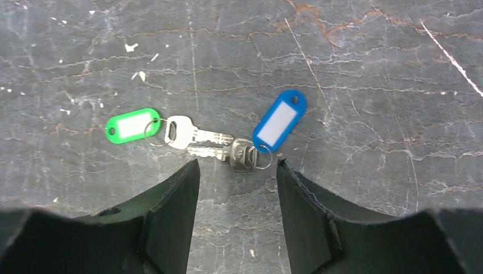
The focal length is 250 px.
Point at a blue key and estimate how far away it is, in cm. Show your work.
Position in the image: (284, 114)
Edge pixels: (258, 149), (300, 92)
Span in the image = √((300 - 258)² + (149 - 92)²) = 71 px
True span ≈ 4.9 cm
Distance = focal length × true span / span in the image = 250 × 4.9 / 71 = 17.3 cm
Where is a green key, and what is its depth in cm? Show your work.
Position in the image: (126, 125)
Edge pixels: (129, 112), (136, 139)
Span in the image = √((136 - 129)² + (139 - 112)²) = 28 px
True span ≈ 2.1 cm
Distance = focal length × true span / span in the image = 250 × 2.1 / 28 = 18.8 cm
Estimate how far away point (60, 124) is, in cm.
20.4
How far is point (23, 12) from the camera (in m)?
0.209
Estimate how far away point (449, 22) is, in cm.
16.0
